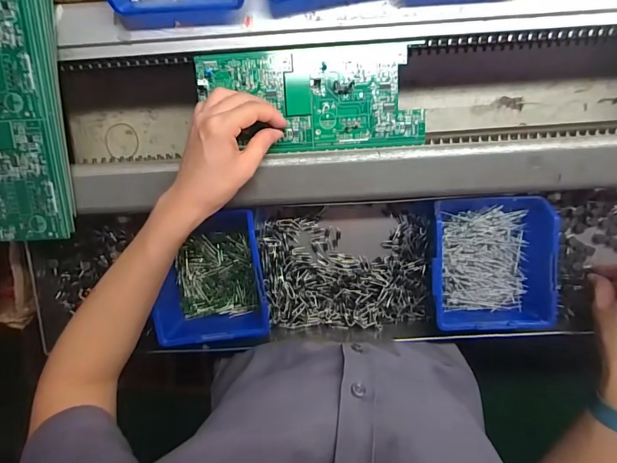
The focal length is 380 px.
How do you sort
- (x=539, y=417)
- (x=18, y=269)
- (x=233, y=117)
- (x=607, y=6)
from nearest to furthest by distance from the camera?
1. (x=233, y=117)
2. (x=607, y=6)
3. (x=18, y=269)
4. (x=539, y=417)

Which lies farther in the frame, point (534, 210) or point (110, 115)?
point (110, 115)

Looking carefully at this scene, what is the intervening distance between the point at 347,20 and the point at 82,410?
0.41 metres

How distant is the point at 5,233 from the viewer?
36.5cm

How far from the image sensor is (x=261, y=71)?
370mm

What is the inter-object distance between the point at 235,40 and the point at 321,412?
1.078 ft

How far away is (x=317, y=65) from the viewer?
0.37 m

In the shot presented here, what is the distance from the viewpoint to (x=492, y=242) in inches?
16.12

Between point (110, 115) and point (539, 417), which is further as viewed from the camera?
point (539, 417)

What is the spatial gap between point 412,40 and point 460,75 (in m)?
0.13

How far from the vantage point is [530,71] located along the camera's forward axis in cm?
45.3

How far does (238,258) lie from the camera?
433 millimetres

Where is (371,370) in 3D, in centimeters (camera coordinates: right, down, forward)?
(4.7, 10.5, 28.9)

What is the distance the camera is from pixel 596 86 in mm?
460

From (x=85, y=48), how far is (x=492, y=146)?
0.41 metres

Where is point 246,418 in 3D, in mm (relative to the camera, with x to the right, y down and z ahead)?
(-44, 133, 271)

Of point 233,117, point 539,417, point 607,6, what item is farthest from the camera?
point 539,417

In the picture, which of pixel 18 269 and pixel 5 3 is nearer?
pixel 5 3

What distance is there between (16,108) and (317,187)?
11.00 inches

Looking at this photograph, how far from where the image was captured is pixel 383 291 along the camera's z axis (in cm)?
43.8

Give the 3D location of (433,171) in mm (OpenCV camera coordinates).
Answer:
(123, -59, 376)

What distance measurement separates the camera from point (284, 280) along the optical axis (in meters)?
0.44

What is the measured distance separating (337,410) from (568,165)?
0.31 meters
